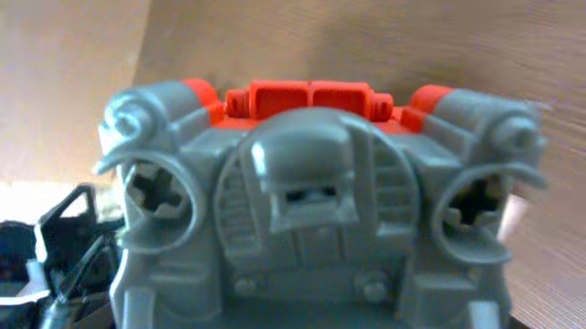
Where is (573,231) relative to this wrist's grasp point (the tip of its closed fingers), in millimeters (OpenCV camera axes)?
(183, 9, 96)

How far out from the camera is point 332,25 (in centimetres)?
34.7

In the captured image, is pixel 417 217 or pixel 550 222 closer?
pixel 417 217

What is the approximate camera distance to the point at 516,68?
0.714 ft

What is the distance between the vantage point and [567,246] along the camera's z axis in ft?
0.630

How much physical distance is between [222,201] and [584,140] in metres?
0.241

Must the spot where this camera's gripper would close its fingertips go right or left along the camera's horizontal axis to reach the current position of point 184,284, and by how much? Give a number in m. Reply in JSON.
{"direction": "left", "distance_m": 0.023}

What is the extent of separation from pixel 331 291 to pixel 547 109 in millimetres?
226

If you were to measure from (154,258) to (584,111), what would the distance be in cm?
26.0

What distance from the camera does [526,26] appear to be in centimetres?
21.6

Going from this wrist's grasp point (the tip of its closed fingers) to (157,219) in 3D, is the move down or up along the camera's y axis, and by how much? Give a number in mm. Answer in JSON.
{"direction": "up", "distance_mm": 22}

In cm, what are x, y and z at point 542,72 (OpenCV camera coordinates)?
(17.8, -6.4, 20.7)

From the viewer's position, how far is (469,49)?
24.2 centimetres

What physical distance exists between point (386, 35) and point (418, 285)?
0.287 m

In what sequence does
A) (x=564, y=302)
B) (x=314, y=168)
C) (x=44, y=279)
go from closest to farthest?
(x=314, y=168)
(x=564, y=302)
(x=44, y=279)

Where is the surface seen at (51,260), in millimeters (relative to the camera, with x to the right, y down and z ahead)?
(-288, 117, 354)

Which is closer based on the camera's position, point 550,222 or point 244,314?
point 244,314

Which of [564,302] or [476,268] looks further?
[564,302]

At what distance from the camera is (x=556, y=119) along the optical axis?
0.657 ft

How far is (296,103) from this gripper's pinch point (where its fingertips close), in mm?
54

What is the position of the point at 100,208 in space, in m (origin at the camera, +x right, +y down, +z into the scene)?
(-0.264, 0.063, 0.409)

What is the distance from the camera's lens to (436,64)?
25.9 cm

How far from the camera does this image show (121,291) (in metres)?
0.066

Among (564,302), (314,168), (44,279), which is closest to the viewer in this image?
(314,168)

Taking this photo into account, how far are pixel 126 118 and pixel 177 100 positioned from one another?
0.012 m

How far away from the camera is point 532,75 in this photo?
0.211 meters
